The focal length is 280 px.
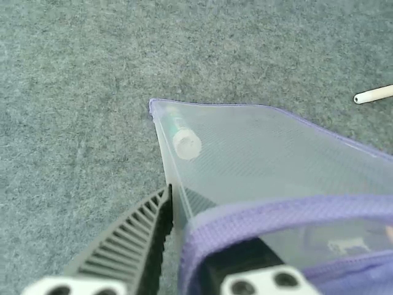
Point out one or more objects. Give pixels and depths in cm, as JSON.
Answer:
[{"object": "pen", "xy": [376, 94], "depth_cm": 31.0}]

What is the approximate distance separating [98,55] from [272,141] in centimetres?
19.3

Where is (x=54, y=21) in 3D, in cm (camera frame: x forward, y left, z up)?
(28.5, 14.5, 12.9)

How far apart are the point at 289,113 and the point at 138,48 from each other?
6.86 inches

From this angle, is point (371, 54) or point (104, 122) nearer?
point (104, 122)

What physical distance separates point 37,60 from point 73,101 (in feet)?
0.183

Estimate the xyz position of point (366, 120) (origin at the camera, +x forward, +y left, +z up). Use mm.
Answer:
(308, -189, 30)

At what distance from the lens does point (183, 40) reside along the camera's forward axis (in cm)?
30.2

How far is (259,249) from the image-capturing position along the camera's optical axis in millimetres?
86

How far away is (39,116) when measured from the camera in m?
0.261

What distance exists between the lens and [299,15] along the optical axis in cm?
33.1

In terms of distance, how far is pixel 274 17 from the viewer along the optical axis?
32.5 cm

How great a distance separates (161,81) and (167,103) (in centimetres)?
2.7

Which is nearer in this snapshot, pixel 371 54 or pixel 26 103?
pixel 26 103

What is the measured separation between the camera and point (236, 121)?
25.5 cm

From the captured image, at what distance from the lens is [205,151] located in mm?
207

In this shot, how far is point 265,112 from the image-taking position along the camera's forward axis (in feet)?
0.953

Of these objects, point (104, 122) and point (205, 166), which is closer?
point (205, 166)
